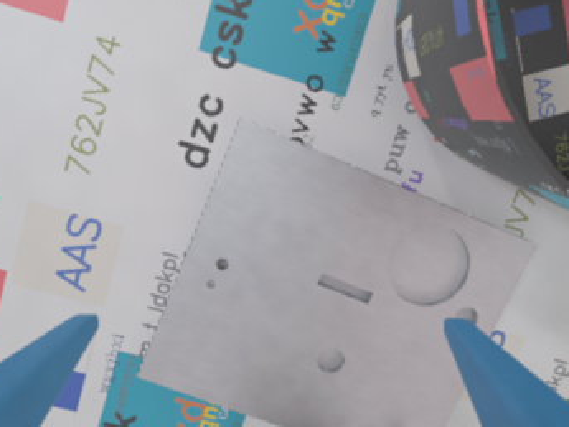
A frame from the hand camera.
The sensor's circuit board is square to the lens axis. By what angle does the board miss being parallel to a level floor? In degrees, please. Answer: 10°.
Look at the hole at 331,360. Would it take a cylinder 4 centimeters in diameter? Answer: No.
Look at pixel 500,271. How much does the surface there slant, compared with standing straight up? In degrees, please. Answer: 90°.
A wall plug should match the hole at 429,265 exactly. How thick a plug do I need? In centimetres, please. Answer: 5 centimeters.
